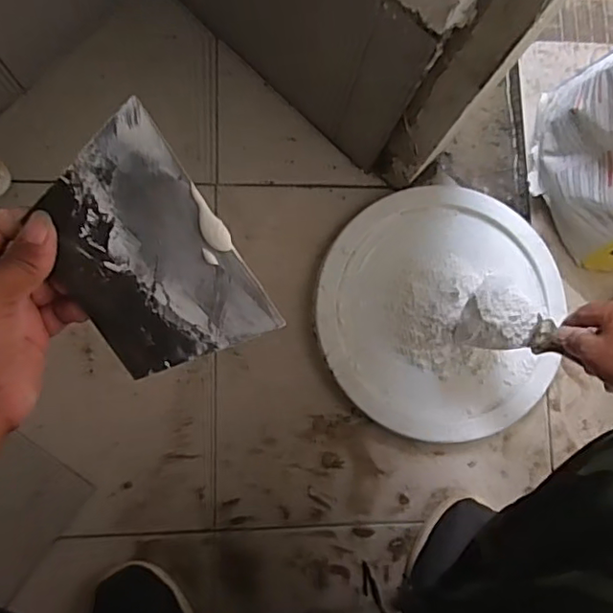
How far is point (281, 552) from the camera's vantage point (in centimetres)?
67.8

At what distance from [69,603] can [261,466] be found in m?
0.250

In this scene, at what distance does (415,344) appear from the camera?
0.698m

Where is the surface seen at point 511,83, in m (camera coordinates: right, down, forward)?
(0.298, -0.323, 0.845)

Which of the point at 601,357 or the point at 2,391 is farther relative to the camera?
the point at 601,357

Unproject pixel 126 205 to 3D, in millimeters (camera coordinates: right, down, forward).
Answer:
(-103, -58, 334)

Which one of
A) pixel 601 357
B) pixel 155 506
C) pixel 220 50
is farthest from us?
pixel 220 50

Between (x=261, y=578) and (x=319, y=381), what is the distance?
9.26 inches

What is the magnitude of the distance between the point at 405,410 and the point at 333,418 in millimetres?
86

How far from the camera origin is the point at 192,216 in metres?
0.331

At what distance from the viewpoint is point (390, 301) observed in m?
0.703

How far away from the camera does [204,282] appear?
342 millimetres

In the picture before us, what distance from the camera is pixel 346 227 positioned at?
0.717 metres

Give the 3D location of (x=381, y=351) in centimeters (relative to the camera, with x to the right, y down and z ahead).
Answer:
(9.0, 5.3, 69.9)

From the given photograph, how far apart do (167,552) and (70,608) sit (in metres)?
0.113

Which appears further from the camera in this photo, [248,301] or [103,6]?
[103,6]

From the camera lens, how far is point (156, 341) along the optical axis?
35.2 centimetres

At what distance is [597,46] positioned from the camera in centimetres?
85.2

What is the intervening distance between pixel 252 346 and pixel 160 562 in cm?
26.6

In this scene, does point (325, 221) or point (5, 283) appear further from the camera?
point (325, 221)

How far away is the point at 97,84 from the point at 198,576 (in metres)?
0.604

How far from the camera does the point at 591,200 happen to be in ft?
2.214

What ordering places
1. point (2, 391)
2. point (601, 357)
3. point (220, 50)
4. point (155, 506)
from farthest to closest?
point (220, 50) > point (155, 506) > point (601, 357) > point (2, 391)
